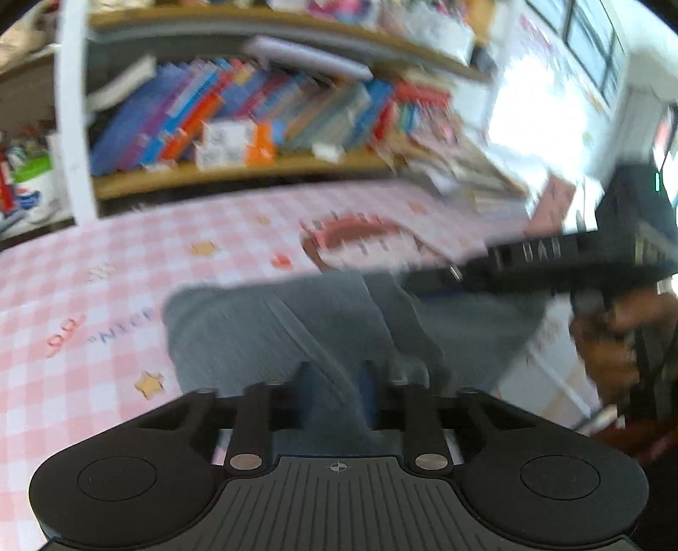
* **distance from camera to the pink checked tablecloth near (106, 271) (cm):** 30.0
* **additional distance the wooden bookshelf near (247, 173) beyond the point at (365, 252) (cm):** 9.2
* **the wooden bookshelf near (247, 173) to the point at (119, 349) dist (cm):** 38.1
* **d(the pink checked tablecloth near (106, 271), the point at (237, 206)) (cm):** 22.6
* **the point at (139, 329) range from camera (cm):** 25.2
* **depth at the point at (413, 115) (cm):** 75.5
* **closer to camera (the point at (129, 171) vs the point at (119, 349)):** point at (119, 349)
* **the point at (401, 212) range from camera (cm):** 54.3
